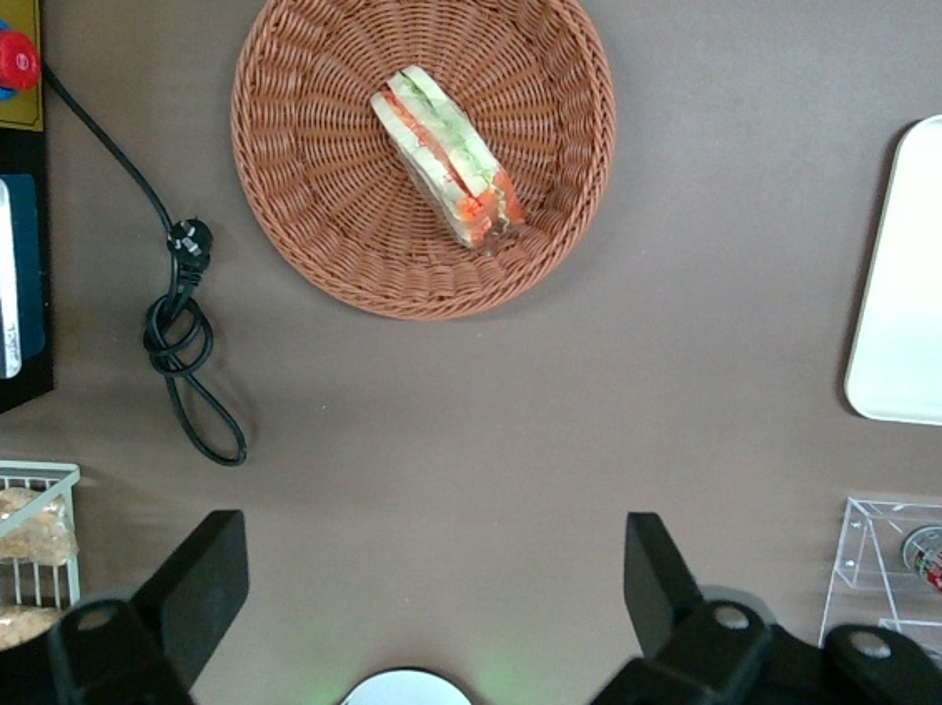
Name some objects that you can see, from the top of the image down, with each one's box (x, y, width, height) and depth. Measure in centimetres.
1. black power cord: [43, 63, 205, 403]; 58.3 cm
2. wrapped sandwich: [371, 67, 153, 182]; 45.0 cm

